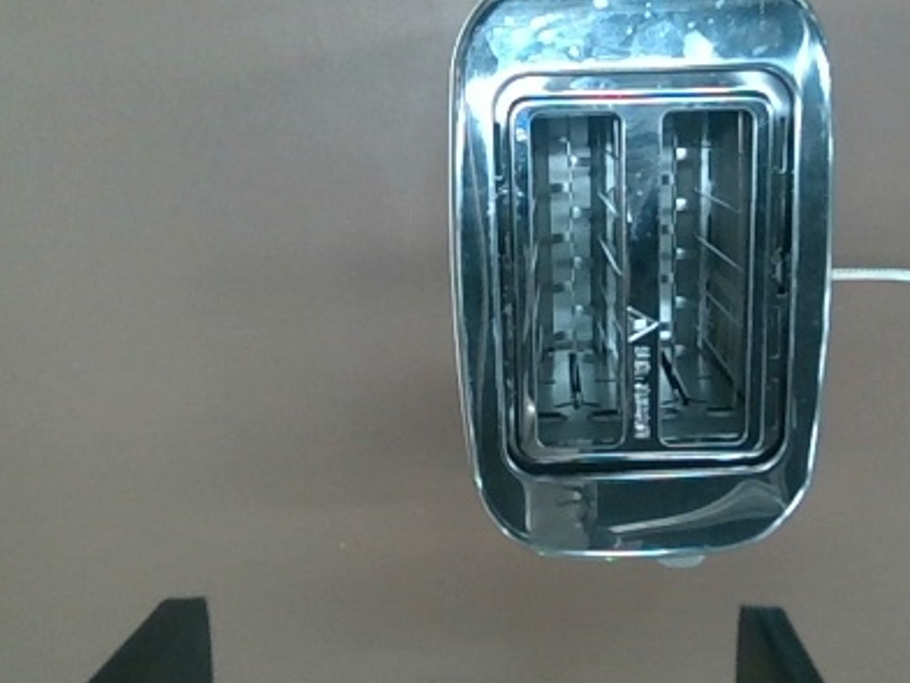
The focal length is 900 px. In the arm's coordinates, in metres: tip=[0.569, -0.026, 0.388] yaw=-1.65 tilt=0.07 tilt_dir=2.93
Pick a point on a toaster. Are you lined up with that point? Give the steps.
Toaster: at (642, 299)
Where the gripper would land: (513, 352)
Offset right in the image ≈ 0.052 m
Offset up in the image ≈ 0.021 m
Image right, in the arm's axes = (cos(yaw), sin(yaw)) = (cos(-1.65), sin(-1.65)) = (-0.079, -0.997)
Image up, in the arm's axes = (-sin(yaw), cos(yaw)) = (0.997, -0.079)
Move = offset right * image right + offset up * image up = 0.052 * (-0.079, -0.997) + 0.021 * (0.997, -0.079) = (0.017, -0.054) m
Goal = tip + move = (0.569, -0.026) + (0.017, -0.054) = (0.586, -0.080) m
Length of the move = sqrt(0.017^2 + (-0.054)^2) = 0.057 m
Lined up (within 0.02 m)? 0.057 >= 0.02, so no
